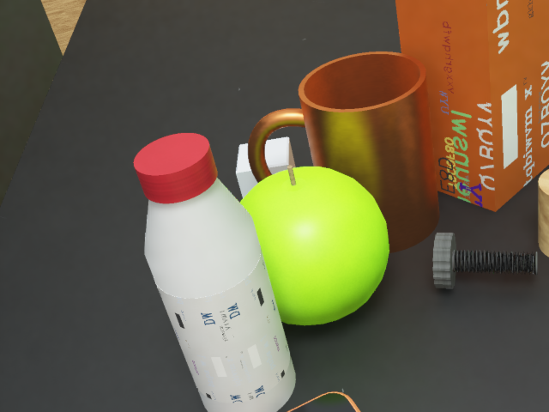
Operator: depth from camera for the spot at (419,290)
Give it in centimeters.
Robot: It's 38.7 centimetres away.
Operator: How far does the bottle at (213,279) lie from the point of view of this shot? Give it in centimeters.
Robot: Estimated at 29.0 centimetres.
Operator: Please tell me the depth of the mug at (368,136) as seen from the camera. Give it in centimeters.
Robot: Its depth is about 37.2 centimetres.
